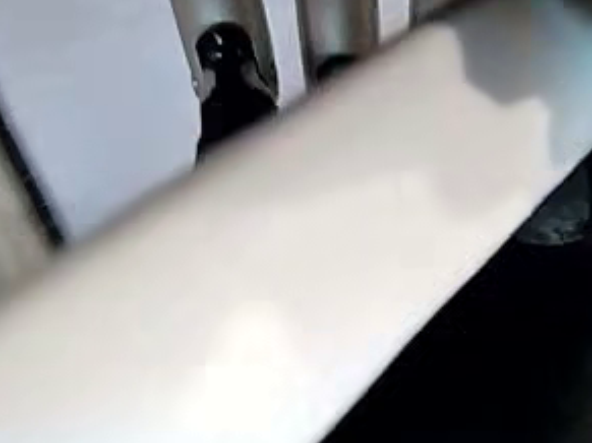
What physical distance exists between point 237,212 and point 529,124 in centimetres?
3.7

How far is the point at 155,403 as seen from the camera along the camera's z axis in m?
0.06

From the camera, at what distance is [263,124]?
0.236 feet

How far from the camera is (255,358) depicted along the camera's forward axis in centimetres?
6.6

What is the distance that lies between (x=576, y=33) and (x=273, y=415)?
57mm

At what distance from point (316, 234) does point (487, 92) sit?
26 millimetres

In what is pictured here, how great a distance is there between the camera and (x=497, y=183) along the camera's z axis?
7.3cm

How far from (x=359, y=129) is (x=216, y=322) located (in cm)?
2.5

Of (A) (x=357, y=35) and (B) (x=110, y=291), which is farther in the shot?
(A) (x=357, y=35)

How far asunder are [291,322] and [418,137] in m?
0.02

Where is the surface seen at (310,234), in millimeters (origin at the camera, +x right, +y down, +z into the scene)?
(2, 1, 67)

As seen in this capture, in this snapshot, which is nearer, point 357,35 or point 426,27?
point 426,27

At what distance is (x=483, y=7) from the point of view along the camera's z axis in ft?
0.23

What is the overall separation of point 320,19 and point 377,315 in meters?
0.07

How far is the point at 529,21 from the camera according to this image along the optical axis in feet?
0.23

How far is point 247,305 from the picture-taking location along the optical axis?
0.216 feet

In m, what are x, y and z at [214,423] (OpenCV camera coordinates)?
(-0.007, 0.019, 0.065)

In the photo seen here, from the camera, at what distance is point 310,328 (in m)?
0.07

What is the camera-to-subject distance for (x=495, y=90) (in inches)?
2.81

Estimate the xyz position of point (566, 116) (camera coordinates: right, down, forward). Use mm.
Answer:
(34, -13, 76)
